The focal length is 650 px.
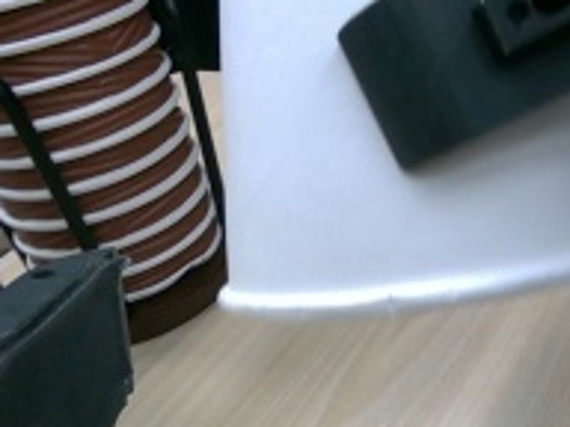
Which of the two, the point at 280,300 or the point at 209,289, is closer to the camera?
the point at 280,300

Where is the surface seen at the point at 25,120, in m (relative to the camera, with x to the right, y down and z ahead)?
(-0.086, -0.031, 0.232)

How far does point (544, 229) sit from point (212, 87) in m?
0.47

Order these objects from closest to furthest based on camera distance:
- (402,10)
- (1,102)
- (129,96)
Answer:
(402,10), (1,102), (129,96)

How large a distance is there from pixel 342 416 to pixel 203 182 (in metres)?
0.13

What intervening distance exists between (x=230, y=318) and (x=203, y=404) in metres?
0.05

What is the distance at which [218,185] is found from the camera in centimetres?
30.7

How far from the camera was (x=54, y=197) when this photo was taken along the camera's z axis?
249 millimetres

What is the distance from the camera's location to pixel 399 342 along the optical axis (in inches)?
9.73

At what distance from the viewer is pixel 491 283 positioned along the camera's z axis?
77 mm

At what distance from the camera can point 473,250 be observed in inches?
3.06

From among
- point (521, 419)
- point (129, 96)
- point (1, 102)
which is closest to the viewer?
point (521, 419)

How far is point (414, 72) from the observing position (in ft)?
0.24

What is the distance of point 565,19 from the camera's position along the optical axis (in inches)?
2.56

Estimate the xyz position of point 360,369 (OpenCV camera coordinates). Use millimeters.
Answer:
(29, 59, 241)

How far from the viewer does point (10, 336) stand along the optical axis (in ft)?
0.27

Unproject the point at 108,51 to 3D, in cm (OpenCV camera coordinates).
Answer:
(-6.3, -5.8, 24.5)

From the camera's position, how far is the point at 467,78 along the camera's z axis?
70mm

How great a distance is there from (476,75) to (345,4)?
0.02m

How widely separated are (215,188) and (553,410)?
17.6 cm

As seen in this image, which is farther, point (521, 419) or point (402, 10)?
point (521, 419)

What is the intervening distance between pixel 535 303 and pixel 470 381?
4.7 centimetres

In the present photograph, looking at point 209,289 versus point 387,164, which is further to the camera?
point 209,289
